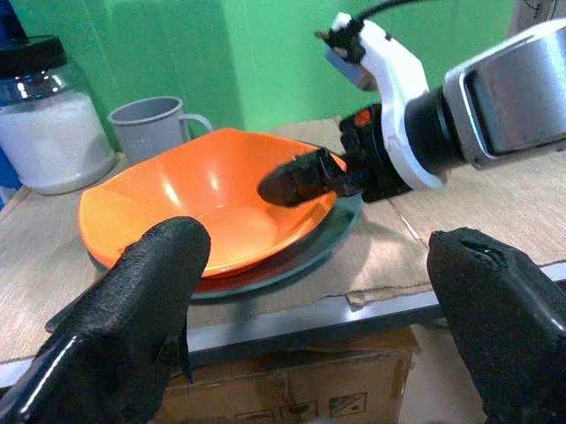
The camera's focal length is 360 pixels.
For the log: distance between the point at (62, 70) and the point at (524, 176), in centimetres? roughly 50.1 centimetres
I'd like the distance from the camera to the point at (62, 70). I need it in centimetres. roughly 39.3 centimetres
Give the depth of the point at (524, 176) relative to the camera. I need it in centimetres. roughly 36.1 centimetres
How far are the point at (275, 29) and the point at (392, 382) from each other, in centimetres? roughly 48.4 centimetres
